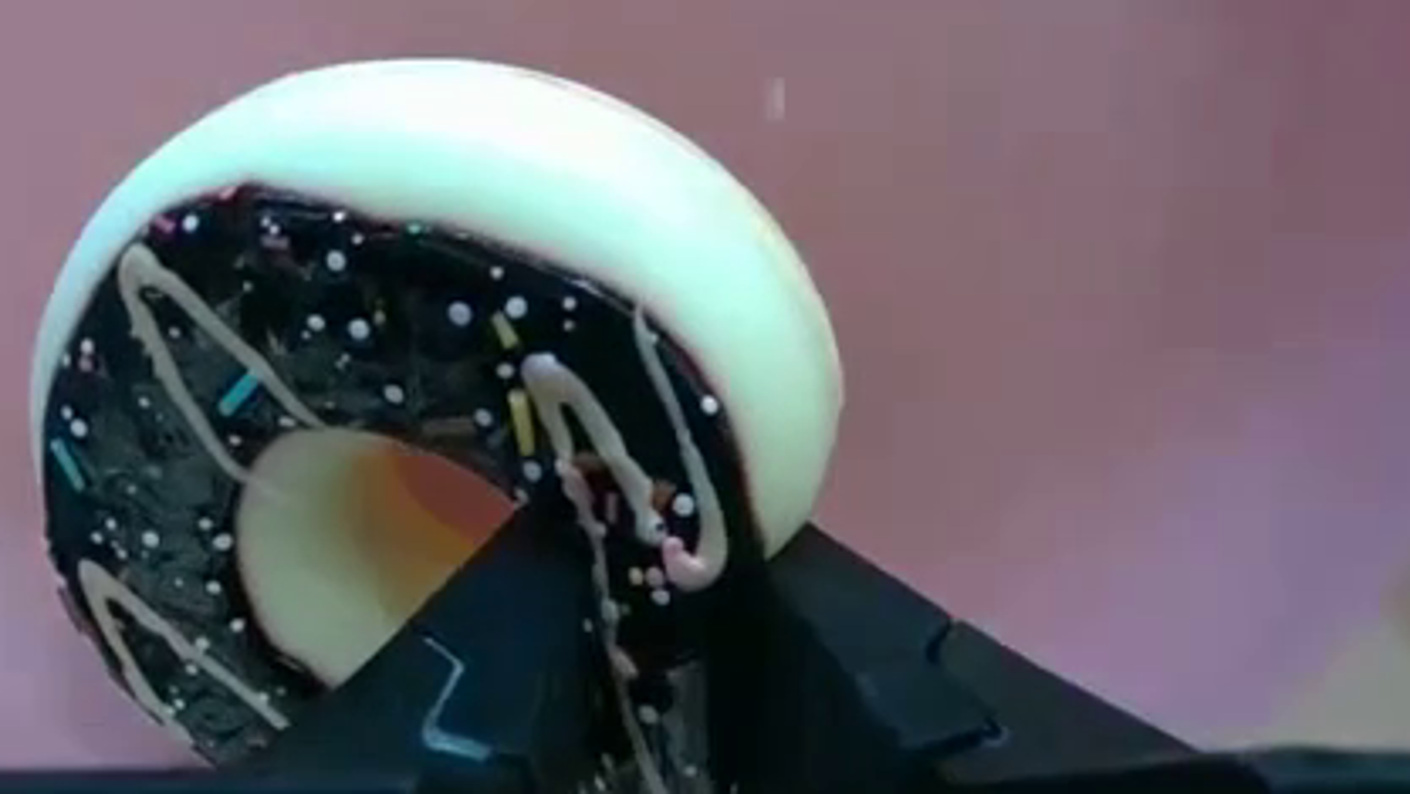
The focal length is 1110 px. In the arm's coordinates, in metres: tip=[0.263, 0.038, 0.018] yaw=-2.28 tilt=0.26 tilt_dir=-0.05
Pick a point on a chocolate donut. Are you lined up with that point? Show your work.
Chocolate donut: at (451, 413)
Spot straight below the gripper: (674, 549)
Offset right in the picture ≈ -0.017 m
Offset up in the picture ≈ 0.017 m
Picture right, in the arm's axes = (cos(yaw), sin(yaw)) = (cos(-2.28), sin(-2.28)) = (-0.651, -0.759)
Picture up, in the arm's axes = (-sin(yaw), cos(yaw)) = (0.759, -0.651)
Move = offset right * picture right + offset up * picture up = -0.017 * (-0.651, -0.759) + 0.017 * (0.759, -0.651) = (0.024, 0.002) m
New position = tip + move = (0.263, 0.038) + (0.024, 0.002) = (0.287, 0.040) m
Distance to move = sqrt(0.024^2 + 0.002^2) = 0.024 m
Lined up (within 0.02 m)? 0.024 >= 0.02, so no
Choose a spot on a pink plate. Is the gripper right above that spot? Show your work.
Pink plate: at (1178, 160)
Spot straight below the gripper: (674, 549)
Offset right in the picture ≈ 0.058 m
Offset up in the picture ≈ 0.039 m
Picture right, in the arm's axes = (cos(yaw), sin(yaw)) = (cos(-2.28), sin(-2.28)) = (-0.651, -0.759)
Picture up, in the arm's axes = (-sin(yaw), cos(yaw)) = (0.759, -0.651)
Move = offset right * picture right + offset up * picture up = 0.058 * (-0.651, -0.759) + 0.039 * (0.759, -0.651) = (-0.008, -0.069) m
New position = tip + move = (0.263, 0.038) + (-0.008, -0.069) = (0.255, -0.031) m
Distance to move = sqrt((-0.008)^2 + (-0.069)^2) = 0.069 m
Lined up (within 0.02 m)? 0.069 >= 0.02, so no
